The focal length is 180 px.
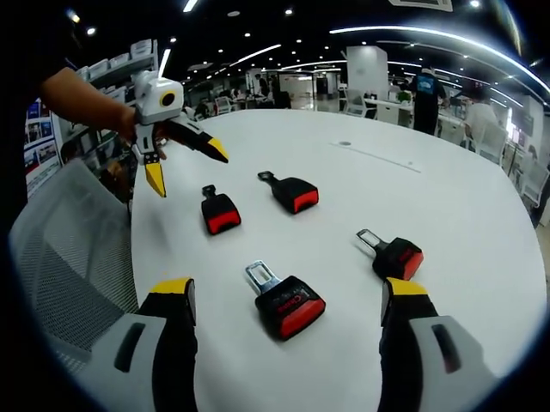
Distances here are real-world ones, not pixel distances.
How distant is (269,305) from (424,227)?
24.6cm

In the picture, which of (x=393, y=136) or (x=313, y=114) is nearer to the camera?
(x=393, y=136)

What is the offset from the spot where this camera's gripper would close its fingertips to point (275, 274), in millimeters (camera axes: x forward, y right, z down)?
(62, -10, 18)

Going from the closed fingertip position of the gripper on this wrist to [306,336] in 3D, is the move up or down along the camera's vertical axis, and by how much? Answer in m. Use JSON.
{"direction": "down", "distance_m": 0.057}

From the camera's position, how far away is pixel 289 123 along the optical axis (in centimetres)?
87.4

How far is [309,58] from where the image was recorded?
4.851 metres

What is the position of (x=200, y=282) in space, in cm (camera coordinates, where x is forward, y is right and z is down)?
(18.1, -9.3, 9.4)

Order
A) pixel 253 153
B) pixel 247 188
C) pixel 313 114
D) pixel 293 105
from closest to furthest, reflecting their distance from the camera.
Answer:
1. pixel 247 188
2. pixel 253 153
3. pixel 313 114
4. pixel 293 105

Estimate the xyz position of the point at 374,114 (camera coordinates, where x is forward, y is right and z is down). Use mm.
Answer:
(2540, 1589, -1481)

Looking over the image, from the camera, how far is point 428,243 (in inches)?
7.29

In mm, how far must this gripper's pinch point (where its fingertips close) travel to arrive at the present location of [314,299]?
31

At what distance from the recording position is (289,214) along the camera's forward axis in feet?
0.894

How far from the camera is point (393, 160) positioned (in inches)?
16.34

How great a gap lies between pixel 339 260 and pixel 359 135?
0.588 m

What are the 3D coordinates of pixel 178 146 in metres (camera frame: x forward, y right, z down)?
(0.786, -0.519, -0.280)

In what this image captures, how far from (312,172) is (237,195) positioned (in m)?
0.164

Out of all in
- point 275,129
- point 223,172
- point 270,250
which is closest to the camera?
point 270,250

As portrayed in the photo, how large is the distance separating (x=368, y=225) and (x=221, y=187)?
0.286 meters

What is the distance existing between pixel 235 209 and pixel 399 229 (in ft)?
0.771

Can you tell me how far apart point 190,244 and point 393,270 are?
0.849 ft

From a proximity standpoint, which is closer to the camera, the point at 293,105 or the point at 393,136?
the point at 393,136

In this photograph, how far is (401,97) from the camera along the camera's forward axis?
2304 millimetres

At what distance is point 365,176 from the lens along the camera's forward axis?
350mm

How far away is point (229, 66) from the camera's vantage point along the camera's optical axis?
5204 mm

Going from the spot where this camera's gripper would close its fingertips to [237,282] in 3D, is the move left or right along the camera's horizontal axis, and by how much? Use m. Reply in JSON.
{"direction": "left", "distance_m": 0.051}

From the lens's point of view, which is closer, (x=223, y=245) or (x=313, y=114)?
(x=223, y=245)

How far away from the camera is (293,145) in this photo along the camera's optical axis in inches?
21.67
